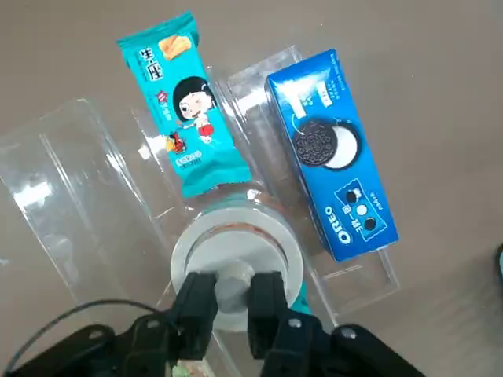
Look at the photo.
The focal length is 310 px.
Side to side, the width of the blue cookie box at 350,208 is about 2.4 inches.
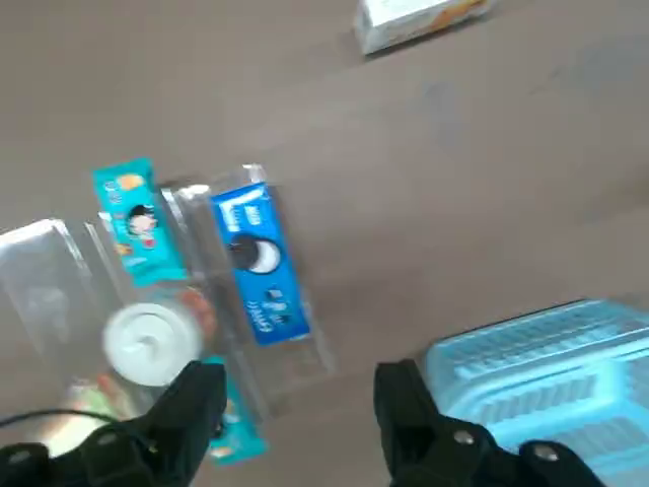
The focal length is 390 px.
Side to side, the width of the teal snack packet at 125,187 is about 2.0 inches.
